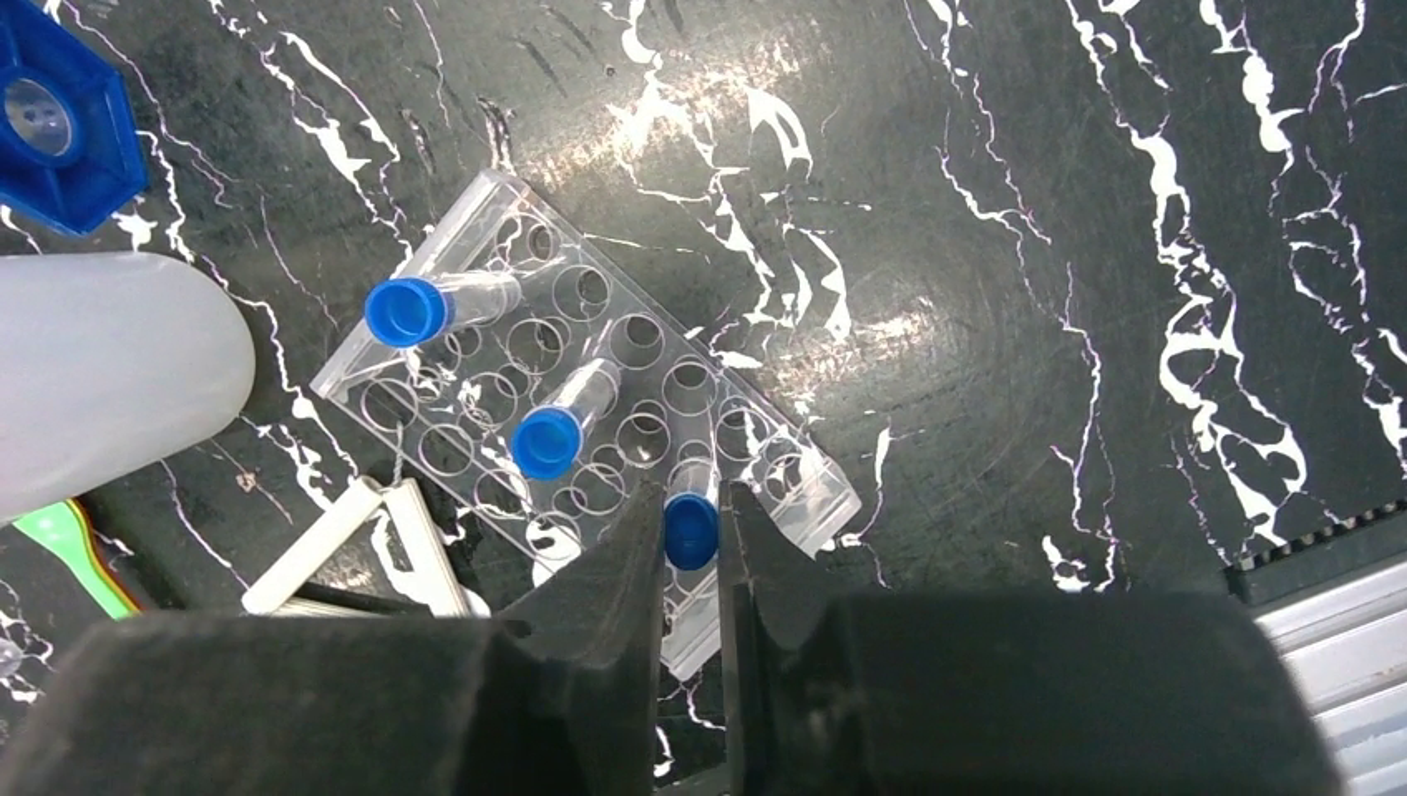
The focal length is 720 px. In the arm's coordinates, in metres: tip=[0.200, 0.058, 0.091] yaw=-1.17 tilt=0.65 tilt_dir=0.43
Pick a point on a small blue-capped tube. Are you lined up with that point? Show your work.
Small blue-capped tube: at (422, 307)
Going straight down, the gripper lands at: (680, 407)
Gap right in the image ≈ -0.047 m
Gap up in the image ≈ 0.037 m
Image right, in the arm's axes = (cos(yaw), sin(yaw)) = (cos(-1.17), sin(-1.17)) = (0.390, -0.921)
Image up, in the arm's axes = (-sin(yaw), cos(yaw)) = (0.921, 0.390)
Move = gap right × image right + gap up × image up = -0.047 × (0.390, -0.921) + 0.037 × (0.921, 0.390) = (0.016, 0.058) m
Goal = tip + move = (0.200, 0.058) + (0.016, 0.058) = (0.216, 0.116) m
Length of the move = √(0.016² + 0.058²) = 0.060 m
Lined up (within 0.02 m)? 0.060 ≥ 0.02, so no
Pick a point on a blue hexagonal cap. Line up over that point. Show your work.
Blue hexagonal cap: at (70, 150)
Going straight down, the gripper lands at: (680, 407)
Gap right in the image ≈ -0.157 m
Gap up in the image ≈ 0.074 m
Image right, in the arm's axes = (cos(yaw), sin(yaw)) = (cos(-1.17), sin(-1.17)) = (0.390, -0.921)
Image up, in the arm's axes = (-sin(yaw), cos(yaw)) = (0.921, 0.390)
Move = gap right × image right + gap up × image up = -0.157 × (0.390, -0.921) + 0.074 × (0.921, 0.390) = (0.007, 0.173) m
Goal = tip + move = (0.200, 0.058) + (0.007, 0.173) = (0.207, 0.231) m
Length of the move = √(0.007² + 0.173²) = 0.173 m
Lined up before the move (within 0.02 m)? 0.173 ≥ 0.02, so no
